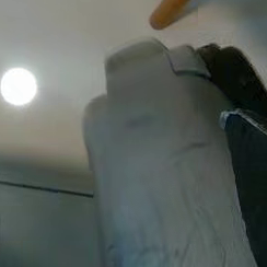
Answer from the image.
Of point <251, 156> and point <58, 21>, the camera is closer to point <251, 156>.
Point <162, 17> is at a depth of 53.1cm.
Looking through the camera, point <14, 187> is about 55.2cm away.
Point <162, 17> and point <58, 21> sit about 13.5cm from each other.
